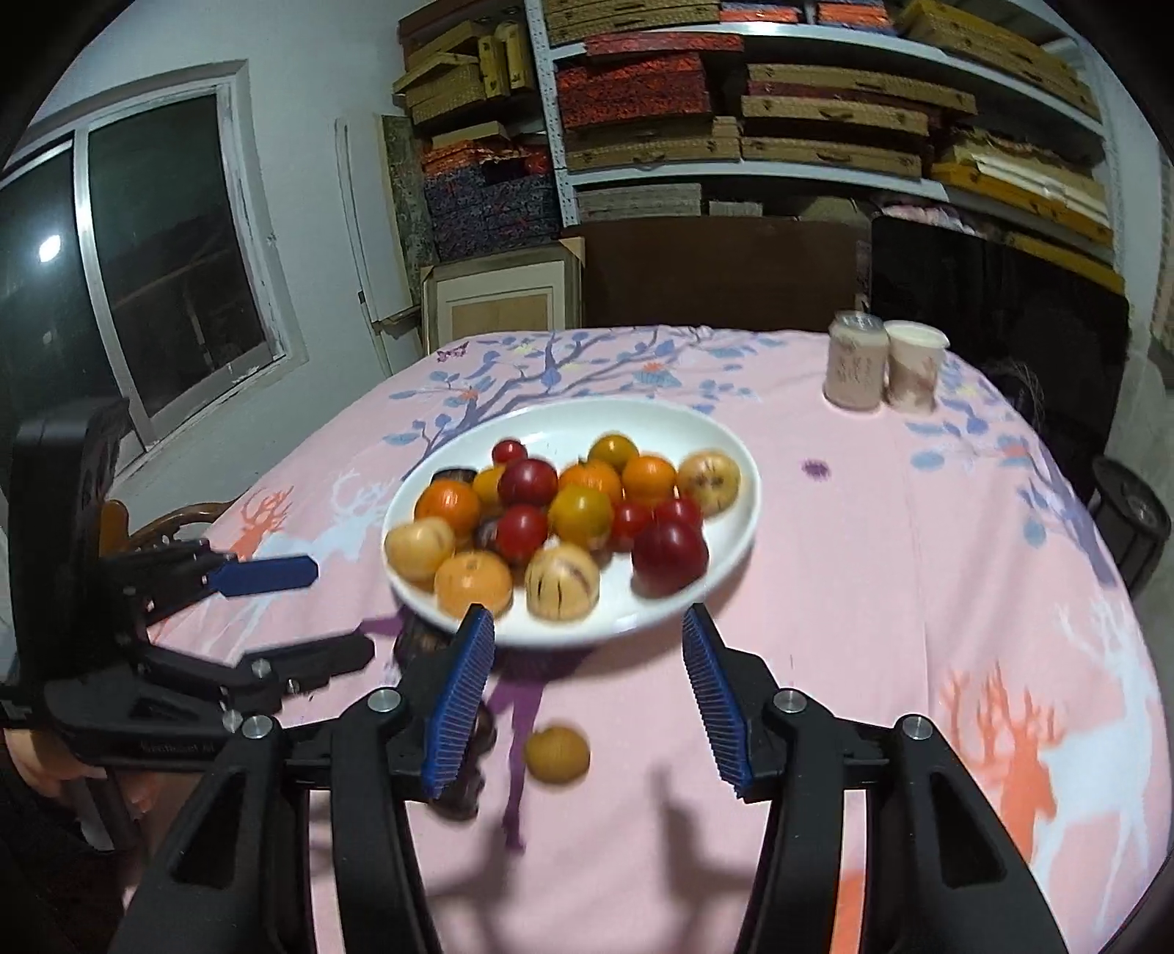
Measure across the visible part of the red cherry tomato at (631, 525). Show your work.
Physical size ≈ 2.9 cm
Edges: (628, 551), (634, 503)
Size in pixels = √((634 - 628)² + (551 - 503)²) = 48 px
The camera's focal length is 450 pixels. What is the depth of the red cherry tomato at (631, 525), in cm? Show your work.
Depth = focal length · physical size / size in pixels = 450 · 2.9 / 48 = 27.2 cm
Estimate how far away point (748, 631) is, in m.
0.23
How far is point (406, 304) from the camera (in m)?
1.51
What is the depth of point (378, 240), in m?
1.30
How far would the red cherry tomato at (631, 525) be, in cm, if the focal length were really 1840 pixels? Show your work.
Depth = focal length · physical size / size in pixels = 1840 · 2.9 / 48 = 111.2 cm
